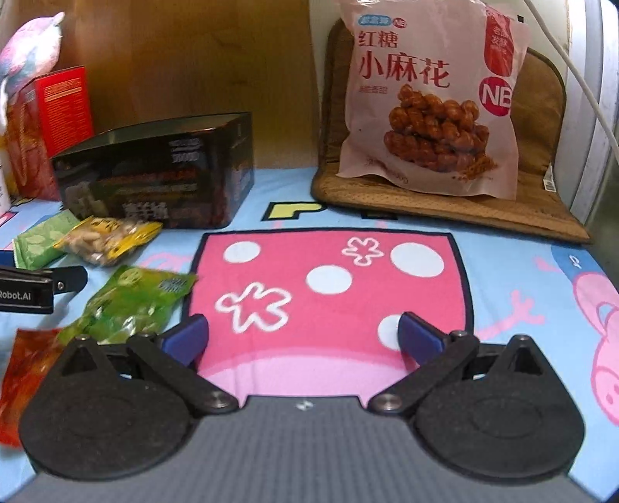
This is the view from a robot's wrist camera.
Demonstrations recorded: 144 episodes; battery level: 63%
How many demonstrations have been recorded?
144 episodes have been recorded.
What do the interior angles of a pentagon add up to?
540 degrees
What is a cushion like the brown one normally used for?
Sitting or leaning on comfortably
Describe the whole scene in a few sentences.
A gripper faces a table covered with a blue and pink cartoon cloth. Small snack packets and a dark box are on the left, and a large pink snack bag leans against a brown cushion on the right.
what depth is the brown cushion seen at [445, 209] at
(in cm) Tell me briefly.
Approximately 24.7 cm.
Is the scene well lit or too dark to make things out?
Well lit
